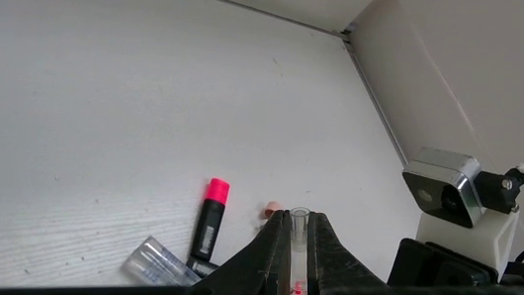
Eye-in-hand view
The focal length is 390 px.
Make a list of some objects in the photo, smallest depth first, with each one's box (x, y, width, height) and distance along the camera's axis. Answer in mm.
1. pink marker: [187, 178, 42, 99]; 463 mm
2. small pink object: [205, 178, 24, 27]; 476 mm

